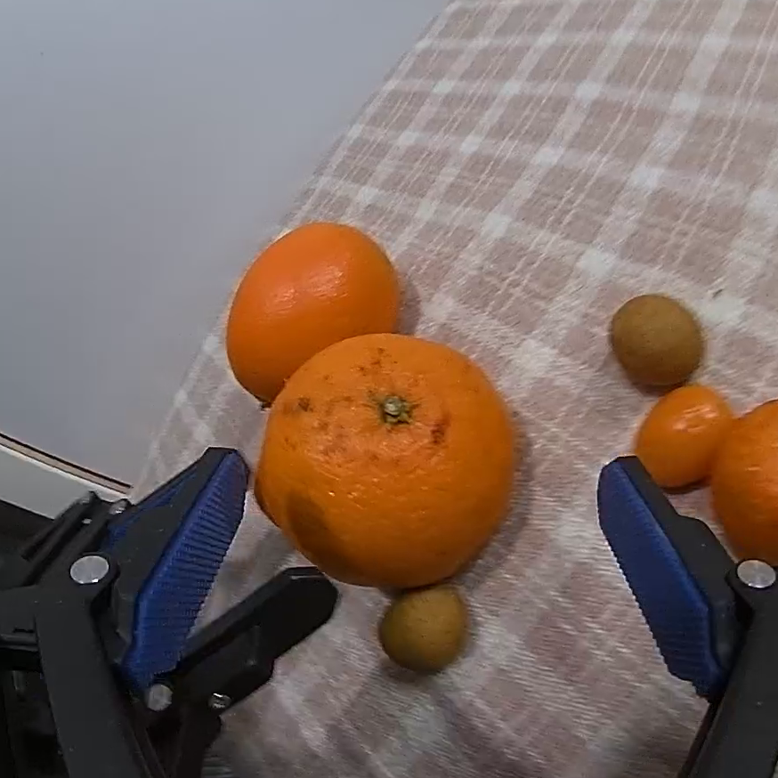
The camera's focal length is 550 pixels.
the large orange at [388, 450] how wide
Measure in meters. 0.067 meters
